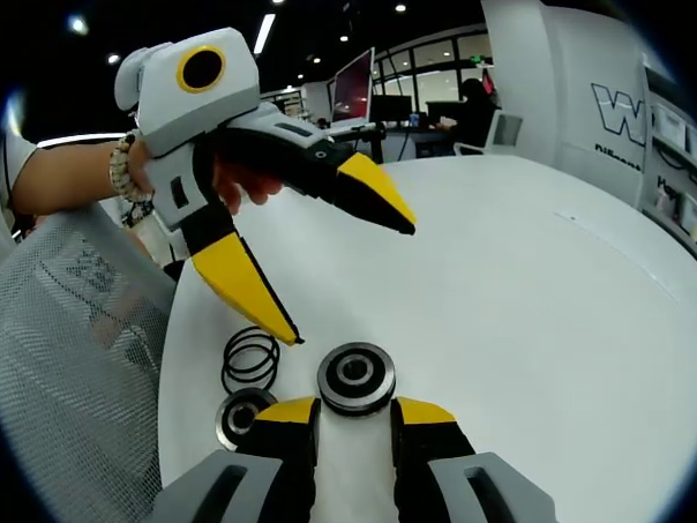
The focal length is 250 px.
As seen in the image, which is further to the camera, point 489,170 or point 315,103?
point 315,103

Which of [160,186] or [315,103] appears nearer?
[160,186]

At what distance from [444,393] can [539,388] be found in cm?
6.6

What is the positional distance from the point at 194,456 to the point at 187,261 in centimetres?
28.3

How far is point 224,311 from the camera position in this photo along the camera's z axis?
0.203 m

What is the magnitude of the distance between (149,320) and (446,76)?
3.820m

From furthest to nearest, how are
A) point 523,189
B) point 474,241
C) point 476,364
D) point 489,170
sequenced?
point 489,170, point 523,189, point 474,241, point 476,364

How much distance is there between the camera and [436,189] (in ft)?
1.346

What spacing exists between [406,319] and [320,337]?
0.064m

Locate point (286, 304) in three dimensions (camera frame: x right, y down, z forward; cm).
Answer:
(-5.3, 3.6, 20.2)

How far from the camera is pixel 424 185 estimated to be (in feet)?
1.437

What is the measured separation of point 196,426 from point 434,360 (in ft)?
0.537

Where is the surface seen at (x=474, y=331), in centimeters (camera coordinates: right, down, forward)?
(8.9, 4.9, 15.1)

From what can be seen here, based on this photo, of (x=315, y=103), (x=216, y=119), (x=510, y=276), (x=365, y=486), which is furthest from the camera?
(x=315, y=103)

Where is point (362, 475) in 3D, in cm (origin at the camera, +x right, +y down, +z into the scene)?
(0.6, 10.4, 8.6)

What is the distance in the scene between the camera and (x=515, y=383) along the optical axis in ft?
0.363

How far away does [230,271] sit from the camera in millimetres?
80

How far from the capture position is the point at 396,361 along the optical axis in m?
0.143

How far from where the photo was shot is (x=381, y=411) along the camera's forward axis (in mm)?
116

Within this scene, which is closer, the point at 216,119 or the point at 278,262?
the point at 216,119

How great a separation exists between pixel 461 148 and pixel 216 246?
6.267 feet

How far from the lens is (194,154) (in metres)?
0.104

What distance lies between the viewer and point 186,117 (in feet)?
0.292
